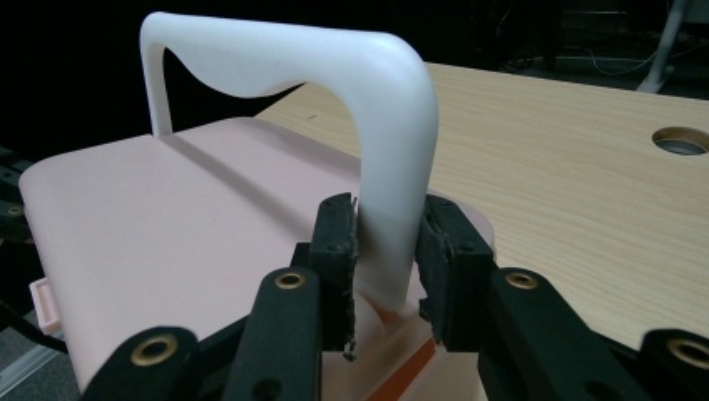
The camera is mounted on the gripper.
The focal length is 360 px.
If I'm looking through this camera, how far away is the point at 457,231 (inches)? Close to 3.2 inches.
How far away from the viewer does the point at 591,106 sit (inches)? Close to 17.4 inches.
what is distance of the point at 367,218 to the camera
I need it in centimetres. Depth: 8.9 centimetres.
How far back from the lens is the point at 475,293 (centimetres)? The camera is 7.2 centimetres from the point at 475,293.
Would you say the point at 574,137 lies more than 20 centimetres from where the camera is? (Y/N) Y
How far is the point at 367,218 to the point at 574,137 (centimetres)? I'd say 40.9 centimetres.
